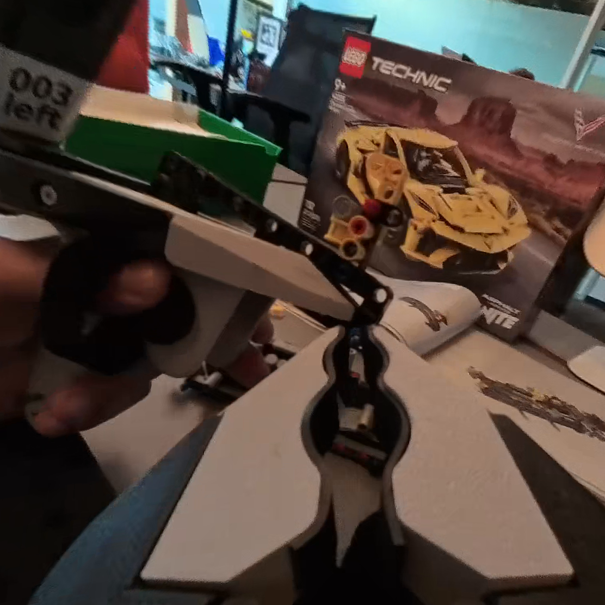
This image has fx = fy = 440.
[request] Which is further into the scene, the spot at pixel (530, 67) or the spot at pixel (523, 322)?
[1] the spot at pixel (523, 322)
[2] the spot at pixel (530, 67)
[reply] [2] the spot at pixel (530, 67)
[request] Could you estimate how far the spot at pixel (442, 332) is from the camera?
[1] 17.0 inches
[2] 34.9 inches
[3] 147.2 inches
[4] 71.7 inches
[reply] [1] 17.0 inches
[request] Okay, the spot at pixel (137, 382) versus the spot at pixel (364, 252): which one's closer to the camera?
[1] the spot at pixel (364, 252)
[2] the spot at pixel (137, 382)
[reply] [1] the spot at pixel (364, 252)
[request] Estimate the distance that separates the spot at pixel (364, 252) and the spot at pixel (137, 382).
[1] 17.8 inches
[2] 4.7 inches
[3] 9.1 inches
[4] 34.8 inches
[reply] [2] 4.7 inches
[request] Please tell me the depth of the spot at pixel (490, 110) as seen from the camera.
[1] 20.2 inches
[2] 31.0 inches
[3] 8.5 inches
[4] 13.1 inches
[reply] [1] 20.2 inches
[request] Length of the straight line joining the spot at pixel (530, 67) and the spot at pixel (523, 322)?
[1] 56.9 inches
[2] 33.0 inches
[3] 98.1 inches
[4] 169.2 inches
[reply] [4] 169.2 inches
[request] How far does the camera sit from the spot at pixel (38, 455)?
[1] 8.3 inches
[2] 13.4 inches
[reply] [1] 8.3 inches
